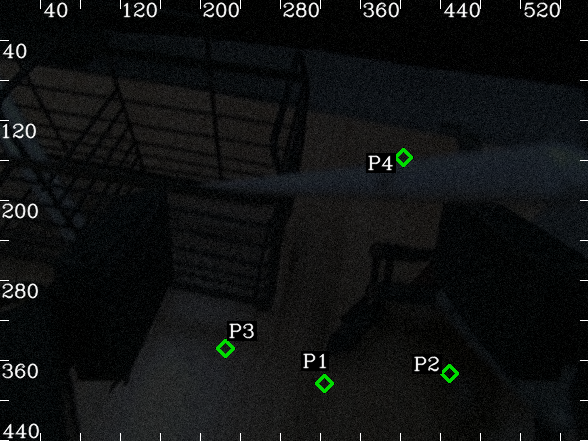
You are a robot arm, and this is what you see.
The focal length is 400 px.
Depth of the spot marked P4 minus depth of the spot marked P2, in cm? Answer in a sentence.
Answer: The spot marked P4 sits deeper in the scene than the spot marked P2, by 10.1 centimetres.
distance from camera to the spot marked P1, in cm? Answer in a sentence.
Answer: The estimated depth of the spot marked P1 from the camera is 23.7 centimetres.
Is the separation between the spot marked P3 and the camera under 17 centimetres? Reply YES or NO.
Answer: NO
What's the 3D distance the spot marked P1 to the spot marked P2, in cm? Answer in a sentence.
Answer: A straight line from the spot marked P1 to the spot marked P2 would be 7.6 centimetres long.
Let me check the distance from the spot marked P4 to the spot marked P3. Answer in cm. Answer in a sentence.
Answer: As the crow flies, the spot marked P4 to the spot marked P3 is 21.5 centimetres.
